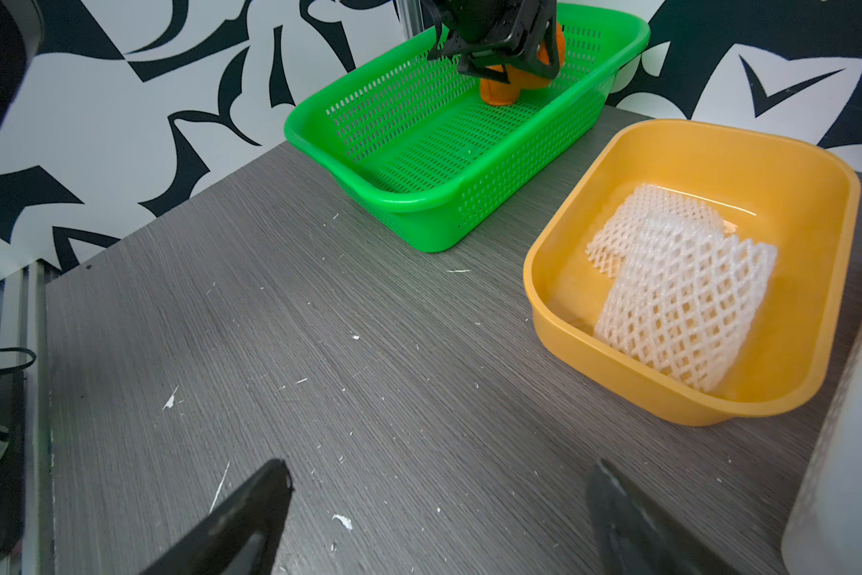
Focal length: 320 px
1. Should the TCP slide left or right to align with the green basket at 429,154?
Going by the photo, left.
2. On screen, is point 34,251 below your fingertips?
No.
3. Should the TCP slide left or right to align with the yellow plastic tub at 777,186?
Going by the photo, right.
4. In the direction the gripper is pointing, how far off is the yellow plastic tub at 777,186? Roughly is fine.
Roughly 0.22 m.
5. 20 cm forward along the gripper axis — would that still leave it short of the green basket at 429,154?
Yes
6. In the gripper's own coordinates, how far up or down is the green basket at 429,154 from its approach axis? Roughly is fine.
Shift 0.05 m up.
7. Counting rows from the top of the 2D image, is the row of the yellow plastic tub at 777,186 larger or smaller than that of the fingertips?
The row number is smaller for the yellow plastic tub at 777,186.
